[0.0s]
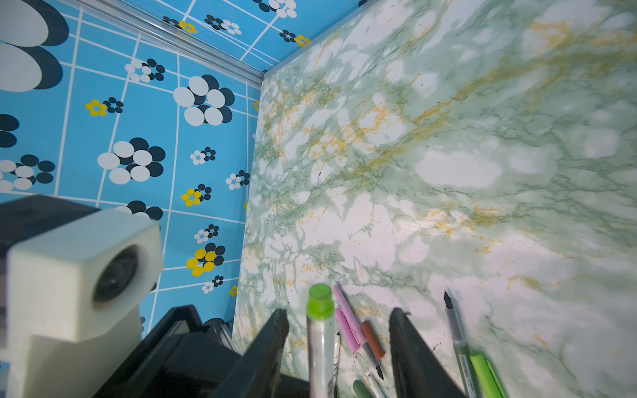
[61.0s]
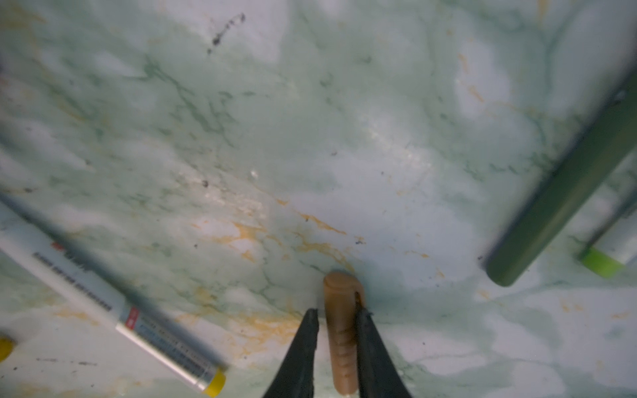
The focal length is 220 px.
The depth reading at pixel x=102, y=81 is 6.8 cm.
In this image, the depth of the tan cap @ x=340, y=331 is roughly 9.1 cm.
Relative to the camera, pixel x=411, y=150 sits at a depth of 7.7 cm.
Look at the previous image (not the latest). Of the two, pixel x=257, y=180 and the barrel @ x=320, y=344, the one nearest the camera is the barrel @ x=320, y=344.
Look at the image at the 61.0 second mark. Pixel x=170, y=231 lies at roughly 8.6 cm from the camera.
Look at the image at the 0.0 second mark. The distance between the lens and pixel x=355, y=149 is 34.5 cm.
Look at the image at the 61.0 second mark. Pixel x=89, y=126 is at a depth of 7.2 cm.
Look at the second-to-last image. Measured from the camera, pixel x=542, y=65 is 19.2 cm away.
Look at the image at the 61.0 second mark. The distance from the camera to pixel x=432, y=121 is 7.4 cm.
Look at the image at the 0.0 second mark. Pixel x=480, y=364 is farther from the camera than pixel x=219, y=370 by 9.0 cm.
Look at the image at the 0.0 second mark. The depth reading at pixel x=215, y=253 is 66.6 cm.
